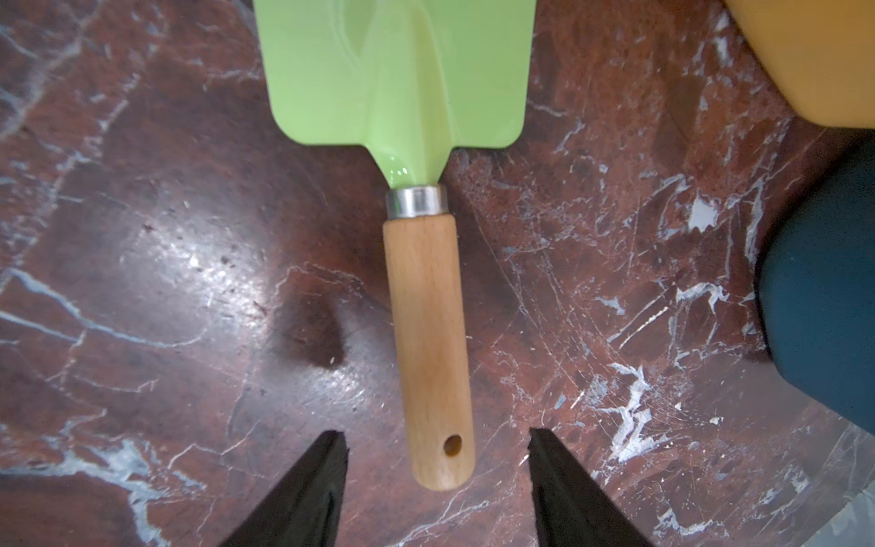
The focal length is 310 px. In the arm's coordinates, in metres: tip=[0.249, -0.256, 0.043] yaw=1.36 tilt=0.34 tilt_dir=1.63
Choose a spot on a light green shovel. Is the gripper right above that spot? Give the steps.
Light green shovel: pixel (399, 76)
Spot straight below the gripper: (436, 445)
Gap right in the picture ≈ -0.001 m
Gap up in the picture ≈ 0.098 m
Picture right, in the arm's axes = (cos(yaw), sin(yaw)) = (cos(1.36), sin(1.36)) = (0.209, 0.978)
Picture up, in the arm's axes = (-sin(yaw), cos(yaw)) = (-0.978, 0.209)
Move = gap right × picture right + gap up × picture up = -0.001 × (0.209, 0.978) + 0.098 × (-0.978, 0.209) = (-0.096, 0.020) m
Target = tip + move = (0.249, -0.256) + (-0.096, 0.020) = (0.153, -0.236) m
Length of the move = √((-0.096)² + 0.020²) = 0.098 m
Lined up (within 0.02 m)? 0.098 ≥ 0.02, so no
